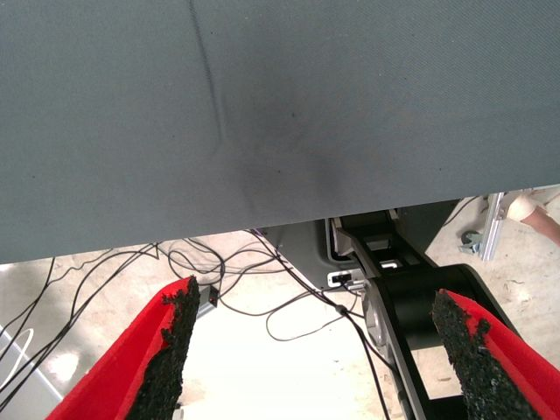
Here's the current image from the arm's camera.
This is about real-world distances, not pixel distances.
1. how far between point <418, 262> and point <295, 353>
125.9 cm.
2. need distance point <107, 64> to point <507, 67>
23.8 cm.
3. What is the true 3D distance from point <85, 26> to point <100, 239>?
14.0 cm.
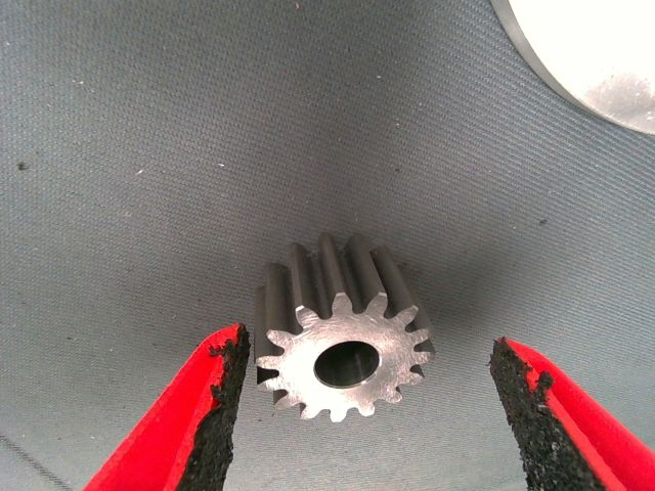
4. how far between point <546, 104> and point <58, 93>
10.2 cm.
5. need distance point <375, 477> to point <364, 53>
16.2 cm.
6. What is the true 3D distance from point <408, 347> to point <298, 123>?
5.4 cm.
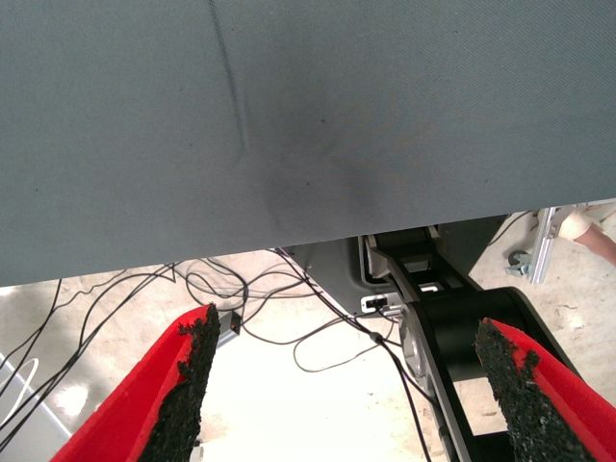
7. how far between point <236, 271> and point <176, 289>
23.6 cm.
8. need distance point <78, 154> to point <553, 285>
173.0 cm.
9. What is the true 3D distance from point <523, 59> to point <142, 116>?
20.9 cm.
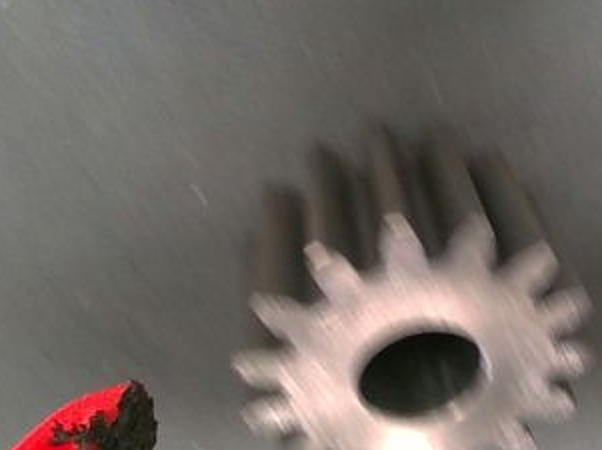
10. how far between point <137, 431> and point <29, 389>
3.3 cm.
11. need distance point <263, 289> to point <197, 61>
2.8 cm.
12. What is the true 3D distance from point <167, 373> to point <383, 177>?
4.7 cm.
